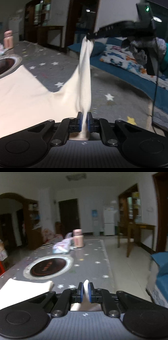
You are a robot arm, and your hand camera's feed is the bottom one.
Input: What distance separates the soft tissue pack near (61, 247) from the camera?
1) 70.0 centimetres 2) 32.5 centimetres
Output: 1
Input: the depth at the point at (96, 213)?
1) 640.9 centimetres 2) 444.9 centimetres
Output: 2
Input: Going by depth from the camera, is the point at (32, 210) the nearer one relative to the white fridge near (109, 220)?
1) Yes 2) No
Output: 1
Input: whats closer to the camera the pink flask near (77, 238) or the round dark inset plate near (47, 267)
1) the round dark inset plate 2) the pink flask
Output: 1
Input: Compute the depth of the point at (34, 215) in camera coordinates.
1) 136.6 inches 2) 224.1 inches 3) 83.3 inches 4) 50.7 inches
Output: 1
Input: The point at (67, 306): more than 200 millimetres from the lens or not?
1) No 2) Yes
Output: 1
